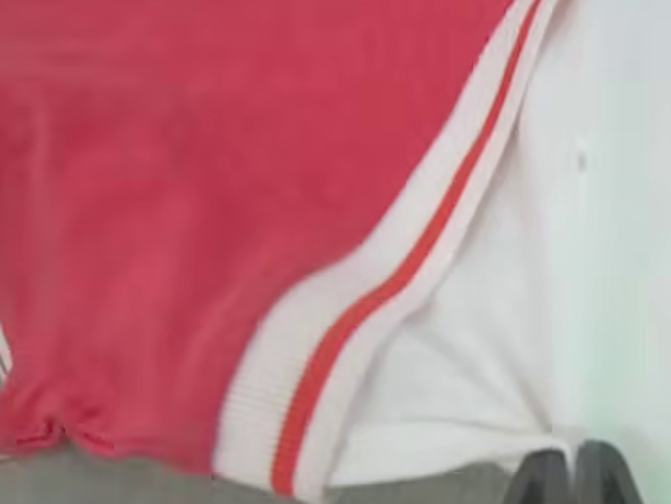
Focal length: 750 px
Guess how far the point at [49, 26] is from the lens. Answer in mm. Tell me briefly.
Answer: The point at [49, 26] has a depth from the camera of 237 mm.
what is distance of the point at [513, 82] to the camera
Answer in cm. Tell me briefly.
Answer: The point at [513, 82] has a depth from the camera of 15.4 cm.
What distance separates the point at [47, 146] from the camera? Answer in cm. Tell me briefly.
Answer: The z-distance from the camera to the point at [47, 146] is 21.0 cm.
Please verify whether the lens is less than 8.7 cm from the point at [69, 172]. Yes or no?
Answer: No.
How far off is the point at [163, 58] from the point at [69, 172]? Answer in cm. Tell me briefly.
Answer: Measured point to point, the point at [69, 172] and the point at [163, 58] are 3.6 cm apart.
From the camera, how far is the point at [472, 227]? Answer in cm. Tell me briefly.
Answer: Looking through the camera, the point at [472, 227] is about 14.4 cm away.
